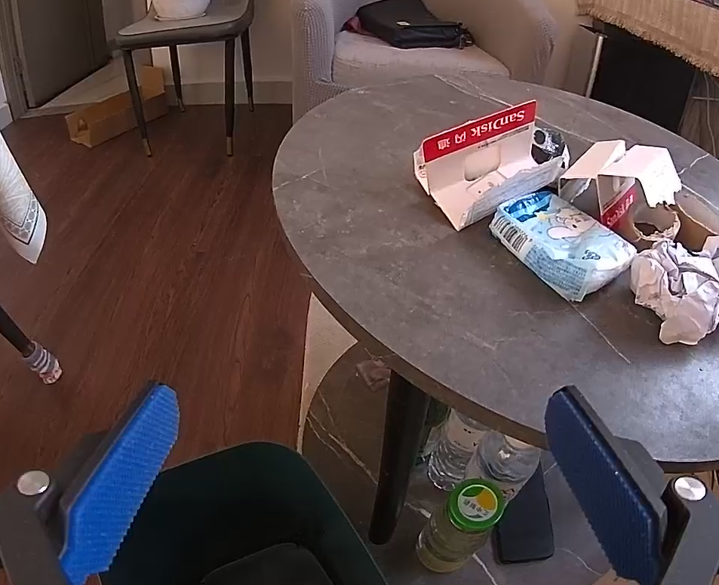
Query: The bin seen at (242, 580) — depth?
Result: Depth: 53.8 cm.
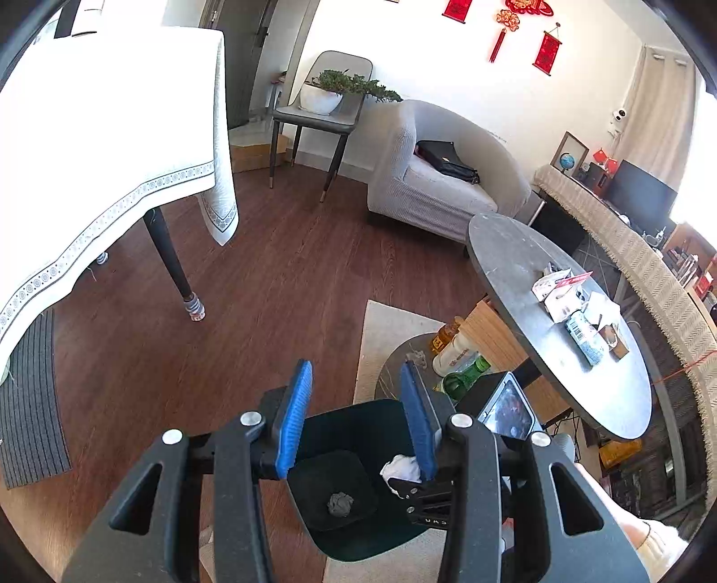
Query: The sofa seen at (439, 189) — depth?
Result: Depth: 109.9 cm.
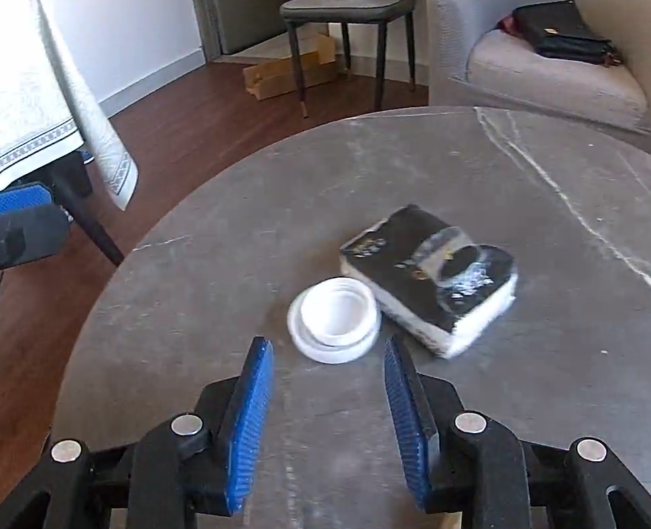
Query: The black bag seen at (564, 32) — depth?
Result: Depth: 87.9 cm.
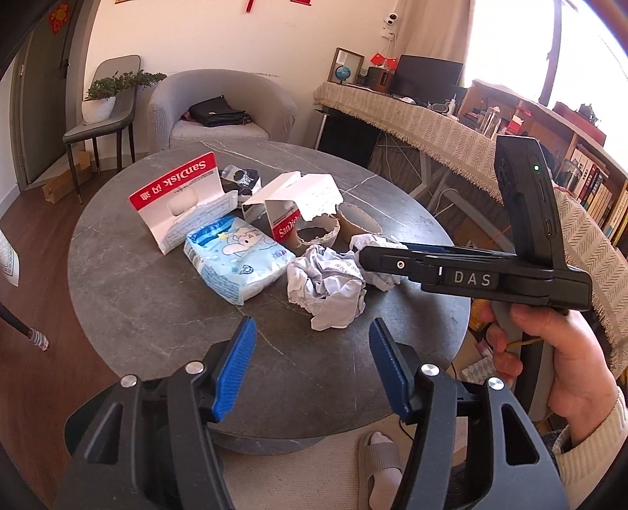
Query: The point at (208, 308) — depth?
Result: Depth: 14.8 cm.
